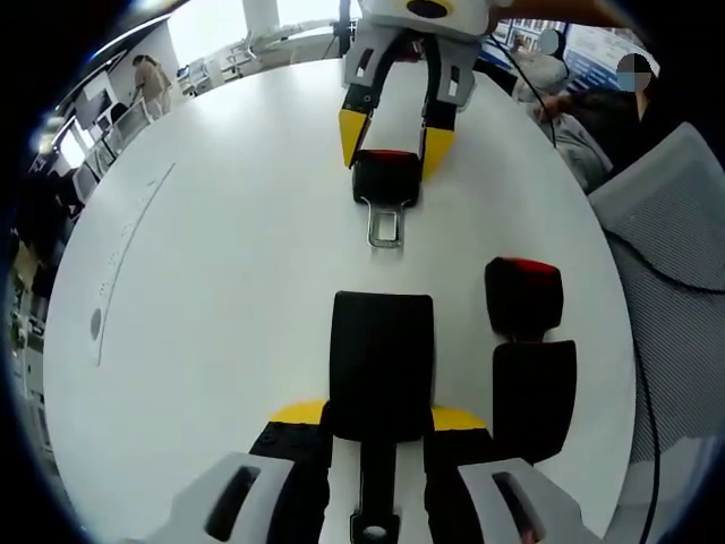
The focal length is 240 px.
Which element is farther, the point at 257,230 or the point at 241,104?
the point at 241,104

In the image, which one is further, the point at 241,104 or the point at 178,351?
the point at 241,104

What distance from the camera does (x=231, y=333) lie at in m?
0.14

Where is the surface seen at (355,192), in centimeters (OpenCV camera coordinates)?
(-1.3, -7.1, 16.3)

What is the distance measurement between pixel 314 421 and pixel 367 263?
10.1 cm

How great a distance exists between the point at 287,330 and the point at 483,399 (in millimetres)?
126

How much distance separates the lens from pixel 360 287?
14.8 centimetres

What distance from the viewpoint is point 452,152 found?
0.663 feet

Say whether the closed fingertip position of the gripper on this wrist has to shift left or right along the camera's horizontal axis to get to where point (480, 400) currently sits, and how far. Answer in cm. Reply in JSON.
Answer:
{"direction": "right", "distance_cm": 6.1}

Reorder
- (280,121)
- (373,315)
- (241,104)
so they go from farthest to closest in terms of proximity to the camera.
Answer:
(241,104) > (280,121) > (373,315)

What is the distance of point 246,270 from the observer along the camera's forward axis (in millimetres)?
152

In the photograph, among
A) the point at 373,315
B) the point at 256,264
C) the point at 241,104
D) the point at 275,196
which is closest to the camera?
the point at 373,315

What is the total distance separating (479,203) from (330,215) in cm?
12.2

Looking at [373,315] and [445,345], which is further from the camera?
[445,345]

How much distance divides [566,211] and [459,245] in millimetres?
155

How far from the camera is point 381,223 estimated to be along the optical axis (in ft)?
0.54

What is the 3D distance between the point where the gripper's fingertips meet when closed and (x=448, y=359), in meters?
0.05

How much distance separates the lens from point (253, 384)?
0.406 feet

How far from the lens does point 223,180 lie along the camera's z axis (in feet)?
0.62

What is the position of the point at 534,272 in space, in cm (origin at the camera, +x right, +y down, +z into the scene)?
(9.6, -1.0, 11.9)

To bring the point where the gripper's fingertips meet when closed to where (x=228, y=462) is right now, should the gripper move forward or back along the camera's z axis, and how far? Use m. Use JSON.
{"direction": "back", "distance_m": 0.067}

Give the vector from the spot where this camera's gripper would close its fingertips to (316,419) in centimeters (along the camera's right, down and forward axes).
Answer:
(-2.6, -0.7, -3.2)

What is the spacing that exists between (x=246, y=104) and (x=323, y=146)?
24.2cm

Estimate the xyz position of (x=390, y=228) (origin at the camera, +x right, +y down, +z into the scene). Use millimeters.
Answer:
(12, -42, 162)

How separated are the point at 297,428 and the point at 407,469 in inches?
2.95

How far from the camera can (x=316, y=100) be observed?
0.826 ft

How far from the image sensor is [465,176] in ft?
0.62
